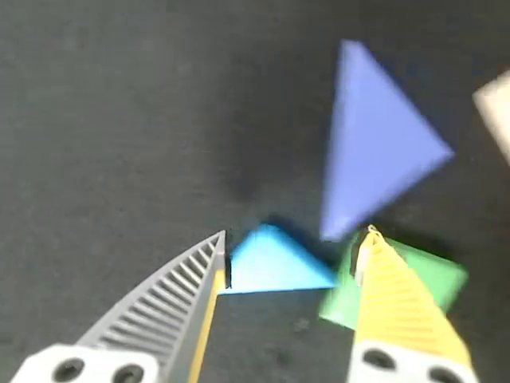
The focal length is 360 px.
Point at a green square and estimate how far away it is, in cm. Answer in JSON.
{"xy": [441, 275], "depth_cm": 11.9}
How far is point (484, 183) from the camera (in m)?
0.117
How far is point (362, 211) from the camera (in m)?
0.122
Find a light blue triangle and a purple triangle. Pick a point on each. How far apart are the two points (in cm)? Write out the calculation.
Light blue triangle: at (269, 262), depth ≈ 12.7 cm
Purple triangle: at (385, 147), depth ≈ 11.2 cm
Difference in the image plane ≈ 5.2 cm
Depth difference = 12.7 - 11.2 = 1.5 cm
Straight-line distance = sqrt(difference in the image plane^2 + depth difference^2) = sqrt(5.2^2 + 1.5^2) = 5.4 cm
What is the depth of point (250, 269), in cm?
12.9
